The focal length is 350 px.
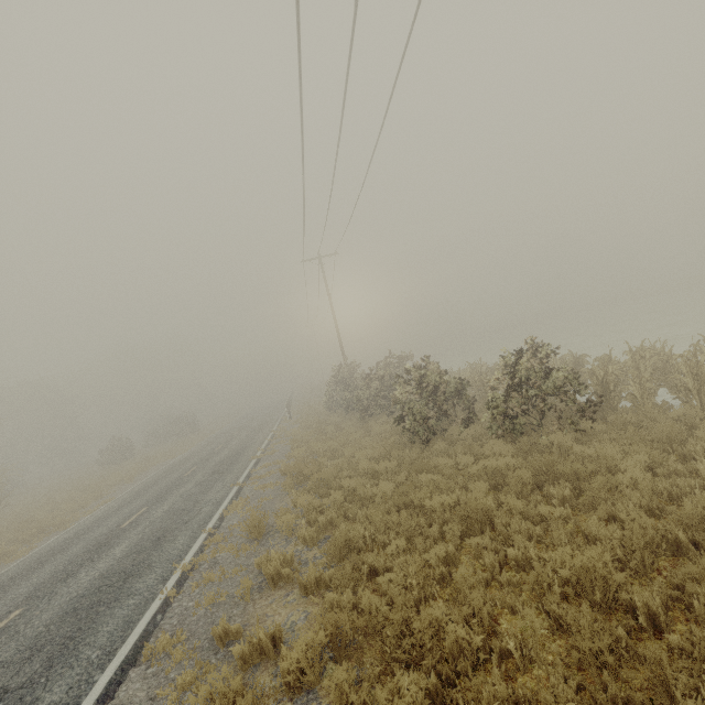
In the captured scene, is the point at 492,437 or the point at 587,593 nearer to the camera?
the point at 587,593

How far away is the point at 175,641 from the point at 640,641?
21.0 feet

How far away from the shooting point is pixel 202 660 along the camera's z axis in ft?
16.9

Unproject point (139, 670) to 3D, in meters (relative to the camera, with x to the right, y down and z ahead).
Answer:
(-3.17, 4.73, 5.25)

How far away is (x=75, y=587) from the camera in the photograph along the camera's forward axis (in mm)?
8203

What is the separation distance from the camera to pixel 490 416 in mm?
10148

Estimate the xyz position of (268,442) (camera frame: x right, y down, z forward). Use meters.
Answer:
(-5.18, 5.52, 21.67)

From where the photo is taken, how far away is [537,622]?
3.93 meters

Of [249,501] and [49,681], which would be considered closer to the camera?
[49,681]

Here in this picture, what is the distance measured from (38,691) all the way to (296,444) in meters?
12.2

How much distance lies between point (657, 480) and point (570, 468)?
129cm

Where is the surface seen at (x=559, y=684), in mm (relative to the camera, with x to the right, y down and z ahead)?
(2005, 3224, 3422)

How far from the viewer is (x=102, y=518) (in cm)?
1409

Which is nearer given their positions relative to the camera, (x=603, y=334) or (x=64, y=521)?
(x=64, y=521)

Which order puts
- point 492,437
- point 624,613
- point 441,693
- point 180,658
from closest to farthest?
point 441,693 < point 624,613 < point 180,658 < point 492,437

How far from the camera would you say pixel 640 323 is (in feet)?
102

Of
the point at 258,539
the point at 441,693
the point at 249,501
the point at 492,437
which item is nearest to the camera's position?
the point at 441,693

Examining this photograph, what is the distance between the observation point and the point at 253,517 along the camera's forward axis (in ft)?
28.1

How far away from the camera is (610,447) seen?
7.61m

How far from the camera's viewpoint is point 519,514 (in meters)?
6.25
